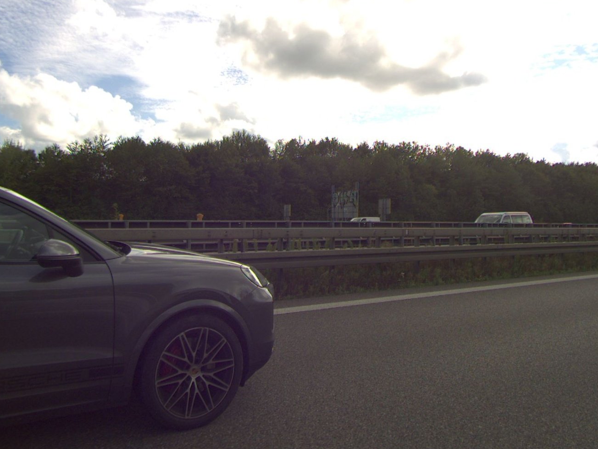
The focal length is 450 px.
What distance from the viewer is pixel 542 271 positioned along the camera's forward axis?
1270 cm

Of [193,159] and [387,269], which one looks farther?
[193,159]

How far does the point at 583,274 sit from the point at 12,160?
73450 millimetres

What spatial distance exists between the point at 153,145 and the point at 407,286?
67.9 m

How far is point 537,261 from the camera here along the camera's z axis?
47.1 ft

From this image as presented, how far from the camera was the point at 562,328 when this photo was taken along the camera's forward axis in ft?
21.3

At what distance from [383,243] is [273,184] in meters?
67.7

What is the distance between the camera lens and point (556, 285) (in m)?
10.2

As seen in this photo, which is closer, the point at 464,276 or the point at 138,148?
the point at 464,276

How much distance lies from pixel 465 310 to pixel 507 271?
5.75 m

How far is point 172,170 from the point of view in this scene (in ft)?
231

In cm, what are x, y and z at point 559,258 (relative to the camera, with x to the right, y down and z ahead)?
(820, 101, 1552)

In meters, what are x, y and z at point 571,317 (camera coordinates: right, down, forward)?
(3.93, 1.30, 7.17)

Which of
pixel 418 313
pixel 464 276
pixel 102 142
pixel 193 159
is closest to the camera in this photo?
pixel 418 313

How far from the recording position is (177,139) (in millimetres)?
76207

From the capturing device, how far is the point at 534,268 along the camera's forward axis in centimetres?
1314

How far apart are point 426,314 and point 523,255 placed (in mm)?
8866

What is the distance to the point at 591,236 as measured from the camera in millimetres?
18900

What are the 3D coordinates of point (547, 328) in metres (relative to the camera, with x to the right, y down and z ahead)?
(3.21, 1.30, 6.40)

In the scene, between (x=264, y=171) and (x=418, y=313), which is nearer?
(x=418, y=313)

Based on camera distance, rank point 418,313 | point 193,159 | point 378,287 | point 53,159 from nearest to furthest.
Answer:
point 418,313
point 378,287
point 53,159
point 193,159

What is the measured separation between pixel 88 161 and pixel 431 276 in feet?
214

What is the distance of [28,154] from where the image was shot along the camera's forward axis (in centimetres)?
7094
